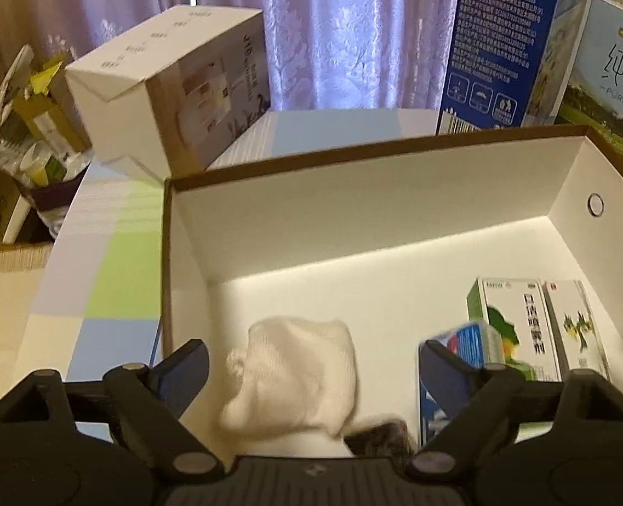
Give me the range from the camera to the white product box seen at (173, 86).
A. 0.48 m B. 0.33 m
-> B. 0.33 m
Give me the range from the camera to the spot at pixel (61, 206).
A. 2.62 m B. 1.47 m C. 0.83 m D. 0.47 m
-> C. 0.83 m
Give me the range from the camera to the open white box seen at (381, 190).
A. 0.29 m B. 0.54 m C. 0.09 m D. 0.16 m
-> A. 0.29 m
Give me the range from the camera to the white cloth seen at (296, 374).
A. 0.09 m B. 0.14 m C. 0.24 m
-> C. 0.24 m
